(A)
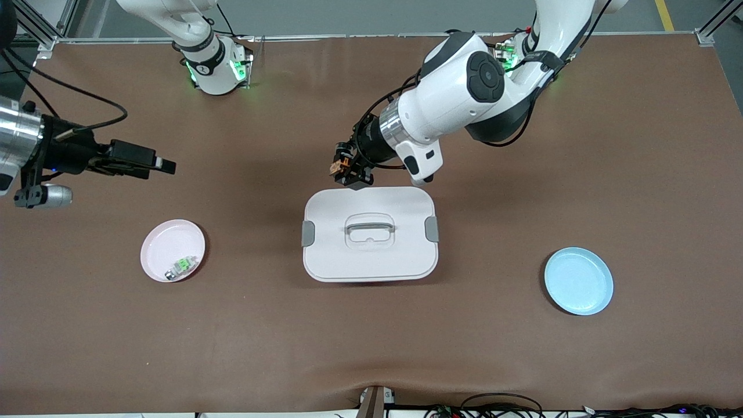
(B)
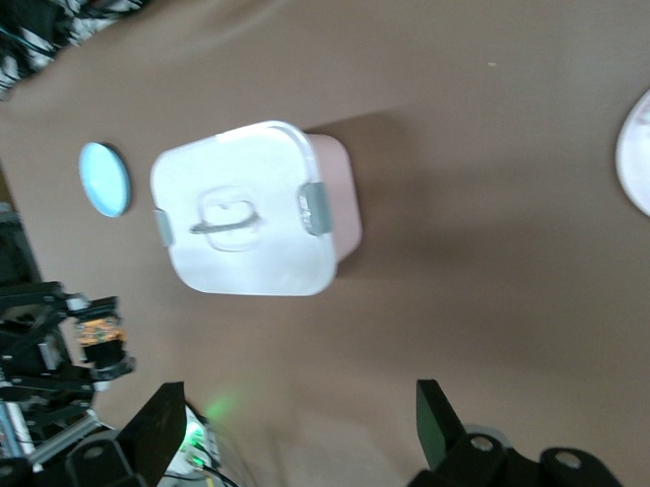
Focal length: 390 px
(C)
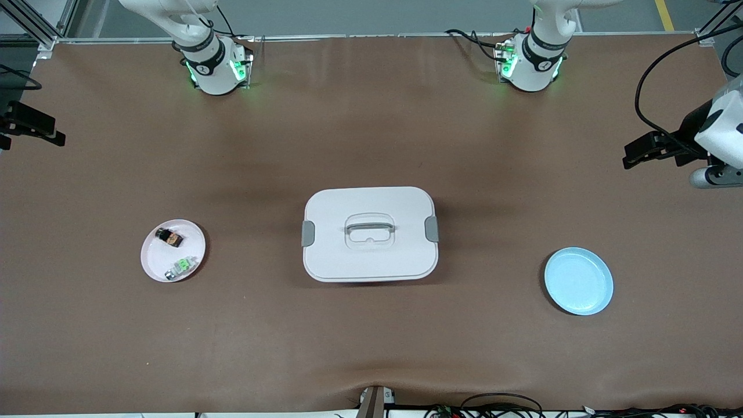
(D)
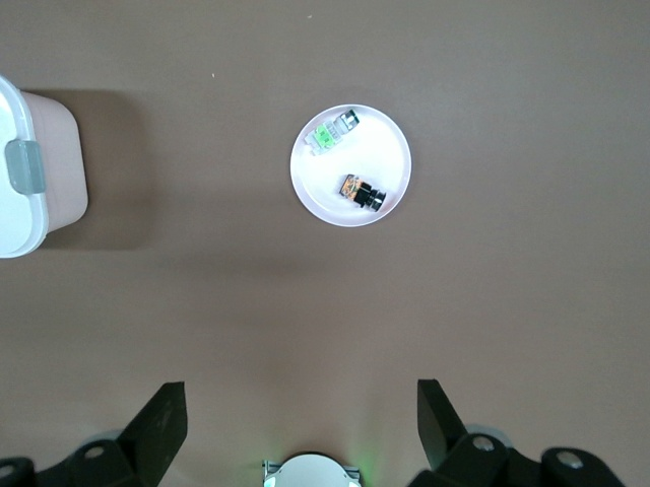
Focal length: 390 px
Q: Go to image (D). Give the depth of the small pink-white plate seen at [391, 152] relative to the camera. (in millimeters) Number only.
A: 607
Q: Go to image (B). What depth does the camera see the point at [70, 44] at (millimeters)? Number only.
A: 923
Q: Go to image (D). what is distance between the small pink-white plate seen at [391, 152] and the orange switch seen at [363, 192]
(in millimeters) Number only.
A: 77
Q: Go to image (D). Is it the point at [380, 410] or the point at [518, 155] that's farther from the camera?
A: point at [380, 410]
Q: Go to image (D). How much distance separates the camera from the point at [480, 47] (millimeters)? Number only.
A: 569
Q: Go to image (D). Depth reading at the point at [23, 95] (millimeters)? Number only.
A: 507
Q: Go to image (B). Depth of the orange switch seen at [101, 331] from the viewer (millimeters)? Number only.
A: 389
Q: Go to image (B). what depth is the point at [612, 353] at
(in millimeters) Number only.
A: 498
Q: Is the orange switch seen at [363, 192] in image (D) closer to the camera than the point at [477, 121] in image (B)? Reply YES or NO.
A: NO
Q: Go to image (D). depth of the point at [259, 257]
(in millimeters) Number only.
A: 662
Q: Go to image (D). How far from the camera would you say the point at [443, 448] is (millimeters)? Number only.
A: 114
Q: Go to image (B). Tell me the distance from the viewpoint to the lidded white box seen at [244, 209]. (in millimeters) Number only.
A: 558
